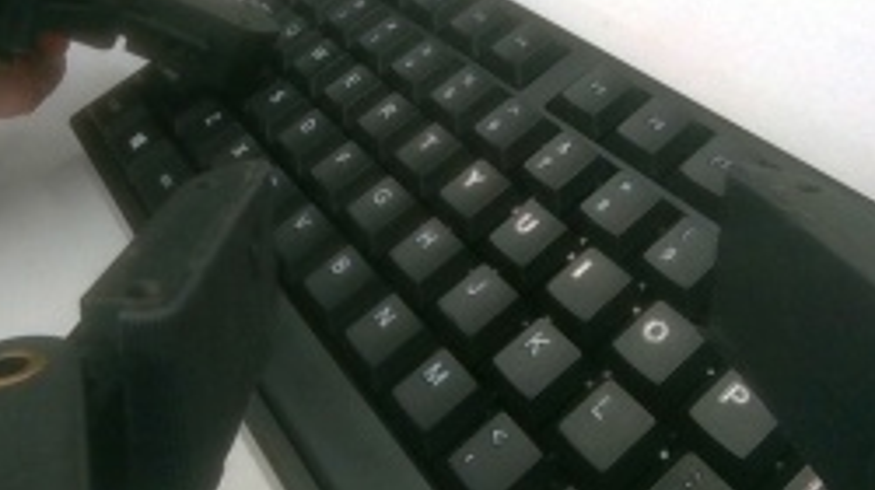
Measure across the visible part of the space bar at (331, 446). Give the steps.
Physical size ≈ 1.8 cm
Endpoints: (304, 465), (377, 416)
Apparent size = √((377 − 304)² + (465 − 416)²) = 88 px
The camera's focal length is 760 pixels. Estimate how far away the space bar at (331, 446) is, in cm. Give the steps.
Distance from the camera = focal length × physical size ÷ apparent size = 760 × 1.8 ÷ 88 = 15.5 cm
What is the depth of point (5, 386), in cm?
6.3
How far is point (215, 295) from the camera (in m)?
0.077
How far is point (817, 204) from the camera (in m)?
0.084
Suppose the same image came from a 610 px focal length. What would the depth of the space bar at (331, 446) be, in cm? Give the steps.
Distance from the camera = focal length × physical size ÷ apparent size = 610 × 1.8 ÷ 88 = 12.5 cm
